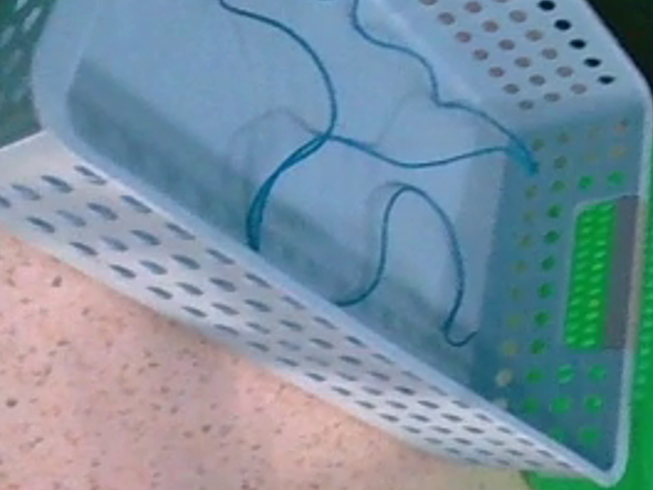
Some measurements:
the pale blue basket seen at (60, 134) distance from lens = 8.9 inches
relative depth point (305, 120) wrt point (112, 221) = 5.5 inches
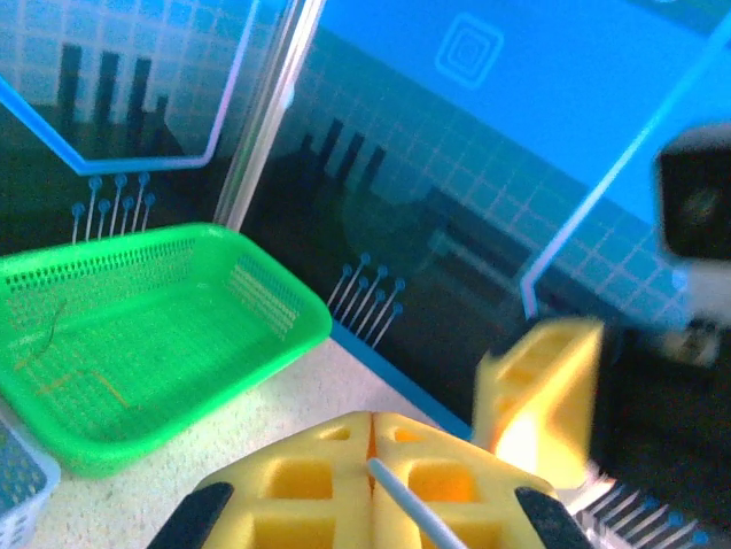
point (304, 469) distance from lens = 2.8 inches
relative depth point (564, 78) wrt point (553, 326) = 15.6 inches
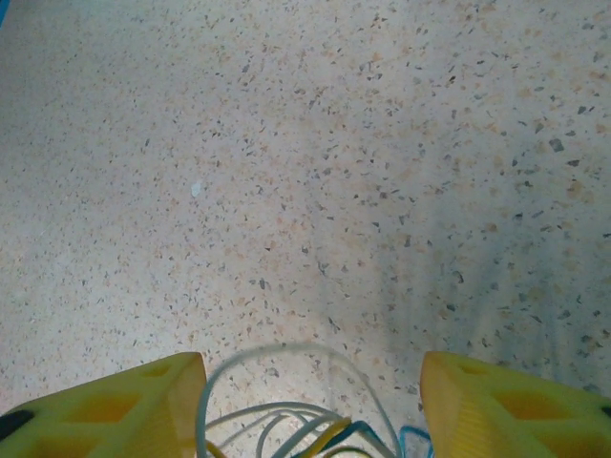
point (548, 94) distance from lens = 4.8 inches
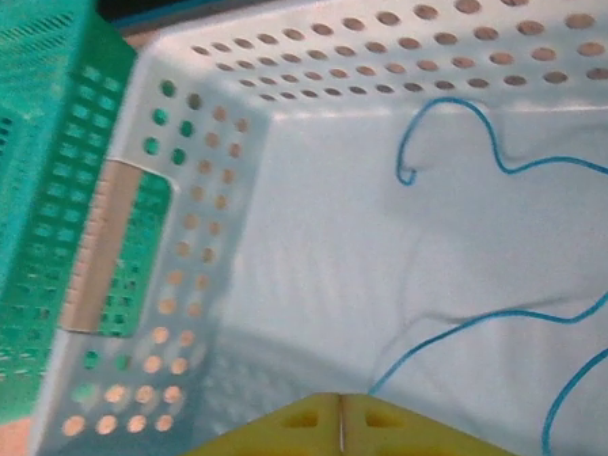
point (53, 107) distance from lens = 10.1 inches
